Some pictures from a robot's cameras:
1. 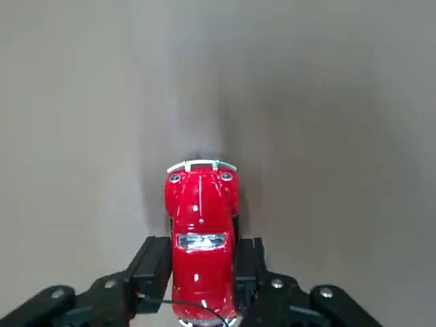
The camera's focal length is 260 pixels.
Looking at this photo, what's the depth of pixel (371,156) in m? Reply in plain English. I'd estimate 0.168 m.
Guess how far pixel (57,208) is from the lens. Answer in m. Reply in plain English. 0.192 m or so.
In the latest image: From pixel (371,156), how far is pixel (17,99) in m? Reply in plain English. 0.246 m
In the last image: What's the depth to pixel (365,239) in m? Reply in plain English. Roughly 0.173 m from the viewpoint.
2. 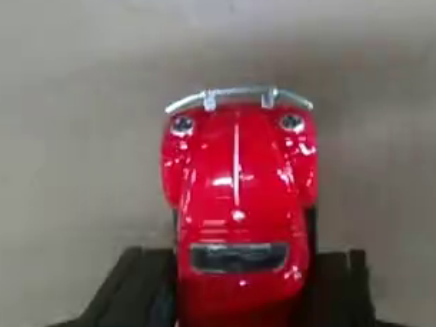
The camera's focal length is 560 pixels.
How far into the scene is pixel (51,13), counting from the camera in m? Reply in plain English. Maybe 0.214 m.
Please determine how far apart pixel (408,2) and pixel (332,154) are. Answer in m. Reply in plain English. That's roughly 0.065 m.
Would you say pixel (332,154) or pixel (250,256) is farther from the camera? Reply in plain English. Pixel (332,154) is further away.
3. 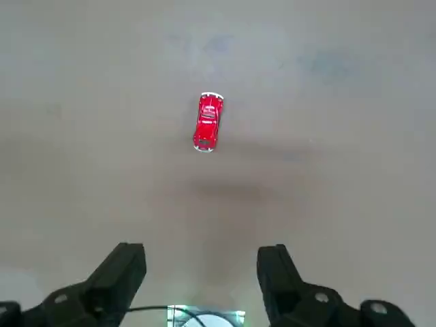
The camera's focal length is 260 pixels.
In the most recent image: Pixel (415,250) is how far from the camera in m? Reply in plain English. 0.586 m or so.
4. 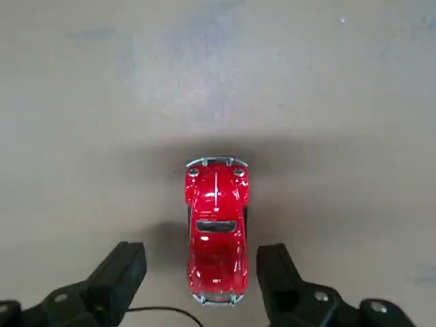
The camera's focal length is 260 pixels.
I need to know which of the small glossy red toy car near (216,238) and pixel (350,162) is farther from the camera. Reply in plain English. Pixel (350,162).
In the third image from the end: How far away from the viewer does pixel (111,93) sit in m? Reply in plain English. 0.220 m, roughly.
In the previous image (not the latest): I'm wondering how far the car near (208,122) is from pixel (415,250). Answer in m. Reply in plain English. approx 0.542 m
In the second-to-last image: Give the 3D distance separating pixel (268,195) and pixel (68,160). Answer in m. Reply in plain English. Roughly 0.435 m.
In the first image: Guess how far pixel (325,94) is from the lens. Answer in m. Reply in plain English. Around 0.167 m.
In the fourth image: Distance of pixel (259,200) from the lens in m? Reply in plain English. I'd say 0.195 m.
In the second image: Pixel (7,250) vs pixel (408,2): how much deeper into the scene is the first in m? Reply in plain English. It's 0.049 m deeper.
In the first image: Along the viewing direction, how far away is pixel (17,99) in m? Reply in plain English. 0.186 m from the camera.
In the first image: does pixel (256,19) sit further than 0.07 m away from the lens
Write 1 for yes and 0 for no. 1
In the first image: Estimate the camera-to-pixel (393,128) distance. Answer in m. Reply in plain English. I'd say 0.165 m.
